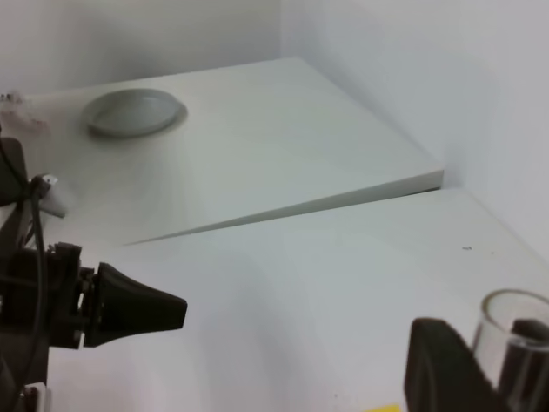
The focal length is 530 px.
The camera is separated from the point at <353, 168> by 0.901 m.
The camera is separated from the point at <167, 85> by 1.223 m.
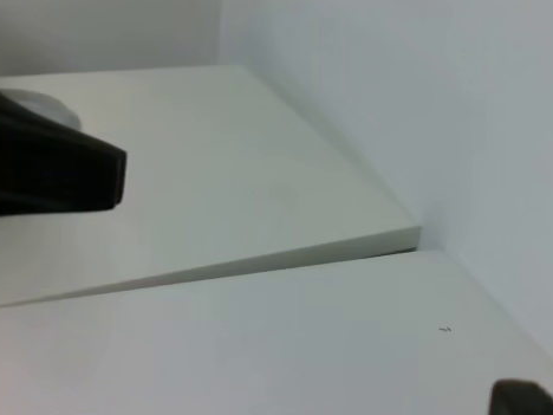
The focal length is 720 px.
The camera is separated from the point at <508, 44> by 0.696 m.
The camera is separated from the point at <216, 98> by 1.223 m.
